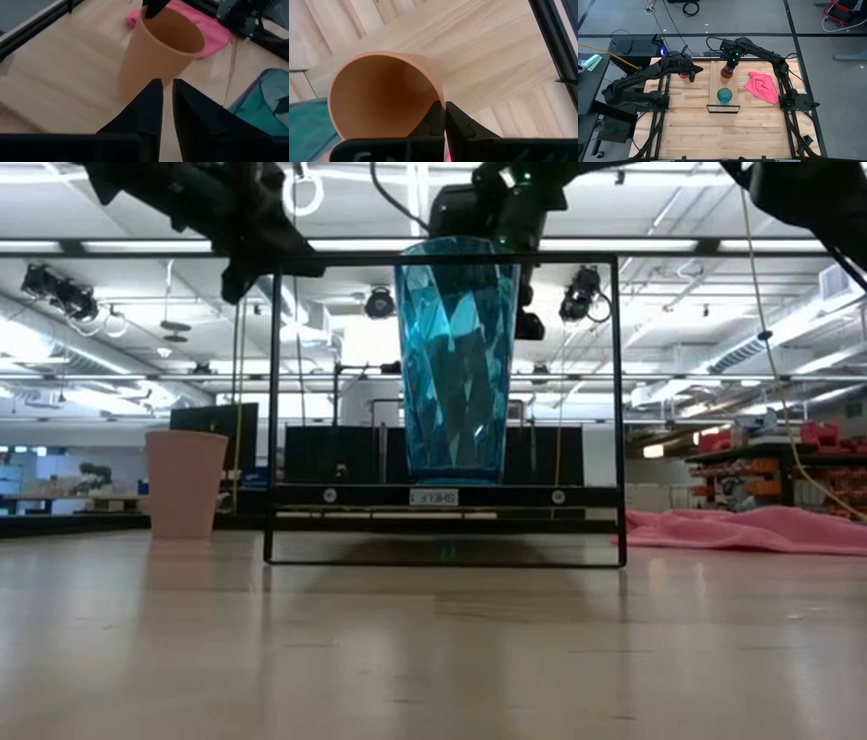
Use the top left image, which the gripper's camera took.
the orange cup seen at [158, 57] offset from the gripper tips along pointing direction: 13.5 cm
